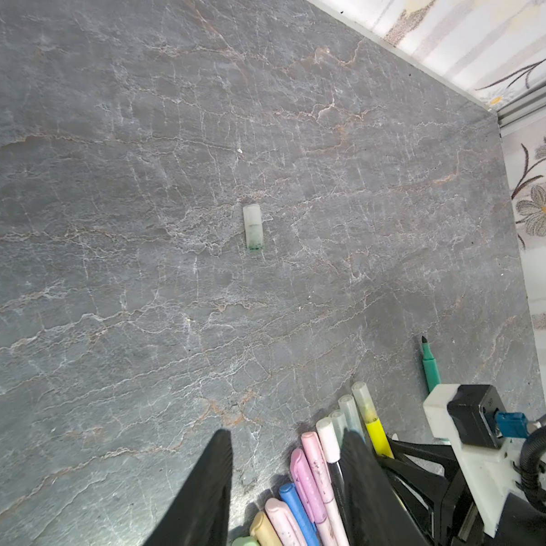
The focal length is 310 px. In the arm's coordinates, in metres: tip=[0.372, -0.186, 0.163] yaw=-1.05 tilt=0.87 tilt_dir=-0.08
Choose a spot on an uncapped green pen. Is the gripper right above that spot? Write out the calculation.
Uncapped green pen: at (429, 364)
Spot straight below the gripper: (286, 446)
Gap right in the image ≈ 0.302 m
Gap up in the image ≈ 0.003 m
Image right, in the arm's axes = (cos(yaw), sin(yaw)) = (cos(-1.05), sin(-1.05)) = (0.498, -0.867)
Image up, in the arm's axes = (-sin(yaw), cos(yaw)) = (0.867, 0.498)
Move = gap right * image right + gap up * image up = 0.302 * (0.498, -0.867) + 0.003 * (0.867, 0.498) = (0.153, -0.260) m
New position = tip + move = (0.372, -0.186) + (0.153, -0.260) = (0.525, -0.446) m
Distance to move = sqrt(0.153^2 + (-0.260)^2) = 0.302 m
Lined up (within 0.02 m)? 0.302 >= 0.02, so no
